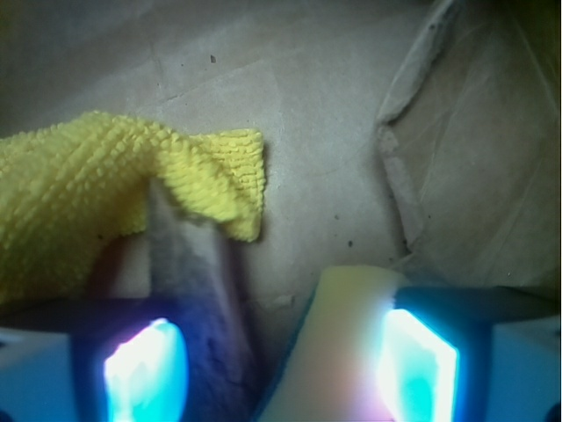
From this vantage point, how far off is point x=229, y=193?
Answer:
Looks like 7.0 centimetres.
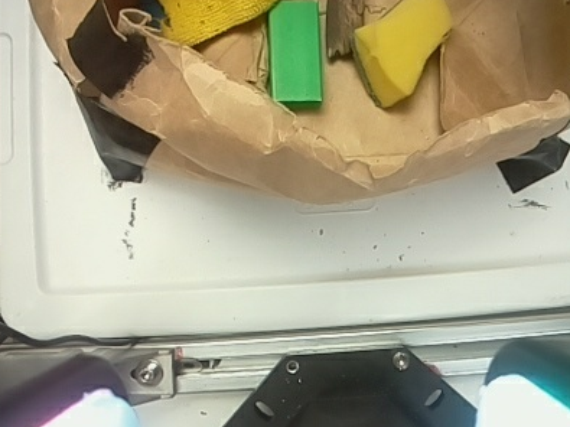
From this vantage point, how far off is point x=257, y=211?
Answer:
Looks like 28.0 centimetres.
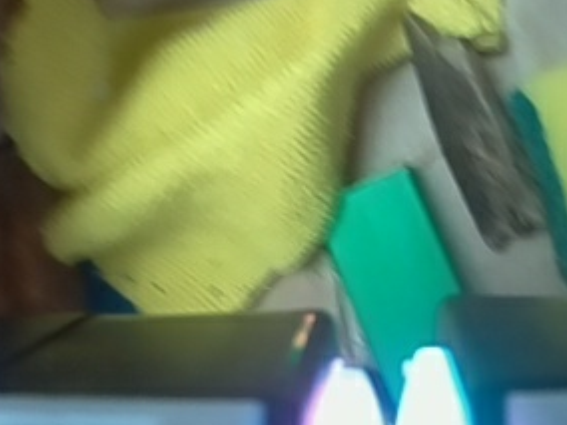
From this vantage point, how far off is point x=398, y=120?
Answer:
Looks like 19.0 centimetres.
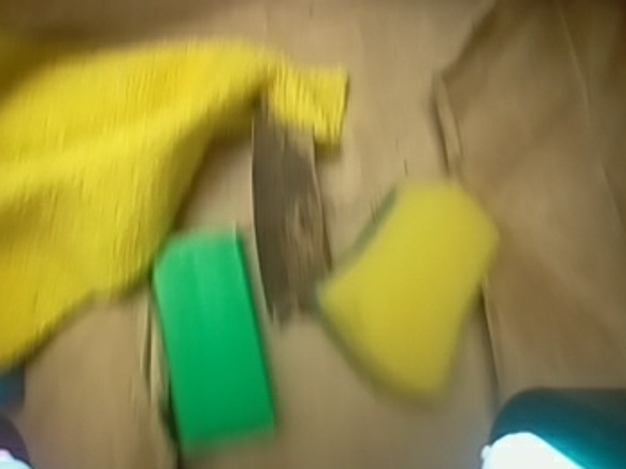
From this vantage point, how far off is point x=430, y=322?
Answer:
Looks like 17.2 centimetres.
